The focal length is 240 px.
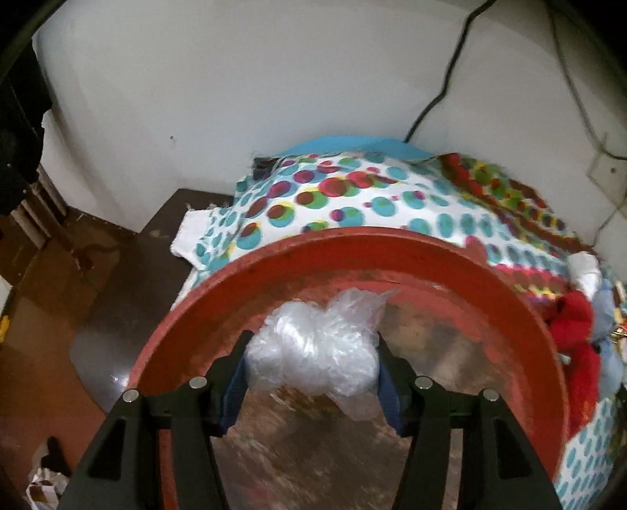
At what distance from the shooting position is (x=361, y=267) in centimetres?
18.6

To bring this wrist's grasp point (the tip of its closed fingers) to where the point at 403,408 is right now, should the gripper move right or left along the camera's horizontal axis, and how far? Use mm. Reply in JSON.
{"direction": "right", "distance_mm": 31}

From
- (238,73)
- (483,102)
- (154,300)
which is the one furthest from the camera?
(154,300)

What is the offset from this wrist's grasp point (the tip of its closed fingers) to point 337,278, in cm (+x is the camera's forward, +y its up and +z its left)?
(5.6, 2.9, -2.2)

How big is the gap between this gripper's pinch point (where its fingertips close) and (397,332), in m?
0.073

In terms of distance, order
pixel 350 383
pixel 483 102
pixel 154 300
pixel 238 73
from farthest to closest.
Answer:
pixel 154 300, pixel 238 73, pixel 483 102, pixel 350 383

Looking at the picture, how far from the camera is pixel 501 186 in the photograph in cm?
23.5

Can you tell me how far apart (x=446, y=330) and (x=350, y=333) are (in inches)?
4.41

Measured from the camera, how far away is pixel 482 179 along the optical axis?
0.242 metres

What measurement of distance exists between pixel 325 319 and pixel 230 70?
0.364m

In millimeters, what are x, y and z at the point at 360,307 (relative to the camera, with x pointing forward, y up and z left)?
(107, -16, -23)

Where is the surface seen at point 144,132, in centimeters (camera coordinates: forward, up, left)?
(38.9, 32.0, 38.0)

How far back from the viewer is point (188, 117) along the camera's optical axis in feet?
1.098

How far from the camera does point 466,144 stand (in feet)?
0.738

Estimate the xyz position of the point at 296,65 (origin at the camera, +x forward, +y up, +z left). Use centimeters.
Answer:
(22.2, 26.0, 1.6)

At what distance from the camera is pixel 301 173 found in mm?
238

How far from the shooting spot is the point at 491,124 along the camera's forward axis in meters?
0.186

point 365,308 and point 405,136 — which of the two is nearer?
point 365,308

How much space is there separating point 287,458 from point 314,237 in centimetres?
14.9

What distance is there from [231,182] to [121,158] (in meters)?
0.437

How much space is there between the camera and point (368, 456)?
117 millimetres

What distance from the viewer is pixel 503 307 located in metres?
0.146

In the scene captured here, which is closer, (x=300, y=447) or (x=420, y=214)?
(x=300, y=447)

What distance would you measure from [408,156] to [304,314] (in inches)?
9.33

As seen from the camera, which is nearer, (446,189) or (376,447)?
(376,447)

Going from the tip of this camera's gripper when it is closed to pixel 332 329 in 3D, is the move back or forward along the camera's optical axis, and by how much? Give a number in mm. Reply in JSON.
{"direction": "back", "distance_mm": 33}

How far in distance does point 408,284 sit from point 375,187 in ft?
0.317
